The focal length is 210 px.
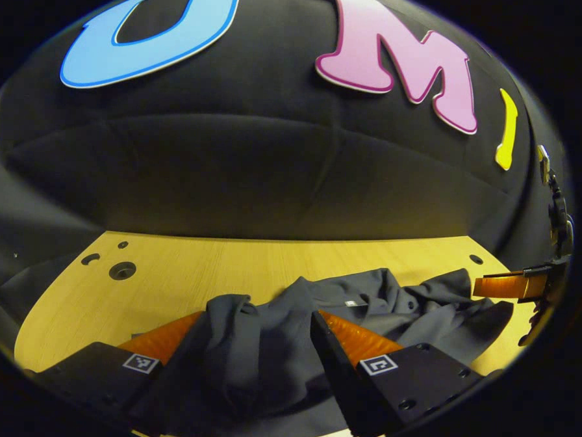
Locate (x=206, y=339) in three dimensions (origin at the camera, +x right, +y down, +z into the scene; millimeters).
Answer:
(-57, 98, 116)

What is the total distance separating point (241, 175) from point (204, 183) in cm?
6.0

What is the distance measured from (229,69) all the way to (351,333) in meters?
0.320

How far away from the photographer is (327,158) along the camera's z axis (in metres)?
0.294

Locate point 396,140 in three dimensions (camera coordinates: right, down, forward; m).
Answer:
(0.171, -0.139, 0.278)

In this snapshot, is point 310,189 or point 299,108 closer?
point 299,108

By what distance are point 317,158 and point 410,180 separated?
0.188m

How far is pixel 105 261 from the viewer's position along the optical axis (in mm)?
256

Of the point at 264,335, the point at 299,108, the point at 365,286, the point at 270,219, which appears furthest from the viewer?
the point at 270,219

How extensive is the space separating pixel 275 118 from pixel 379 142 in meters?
0.160

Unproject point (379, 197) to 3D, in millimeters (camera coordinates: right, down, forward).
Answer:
(162, -43, 353)

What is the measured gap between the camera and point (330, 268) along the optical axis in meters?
0.344

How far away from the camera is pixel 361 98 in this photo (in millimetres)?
231

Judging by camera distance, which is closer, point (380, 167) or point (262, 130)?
point (262, 130)

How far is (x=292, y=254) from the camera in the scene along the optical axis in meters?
0.369

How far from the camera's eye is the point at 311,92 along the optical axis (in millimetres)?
223

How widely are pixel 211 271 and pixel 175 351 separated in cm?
23.4

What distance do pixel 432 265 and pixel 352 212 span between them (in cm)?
23.7

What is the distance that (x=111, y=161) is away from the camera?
0.225 meters

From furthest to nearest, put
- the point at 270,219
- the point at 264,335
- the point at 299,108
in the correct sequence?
the point at 270,219 > the point at 299,108 > the point at 264,335

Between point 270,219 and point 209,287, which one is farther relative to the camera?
point 270,219

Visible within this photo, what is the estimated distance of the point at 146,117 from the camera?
7.75 inches

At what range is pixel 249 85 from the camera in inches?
8.09
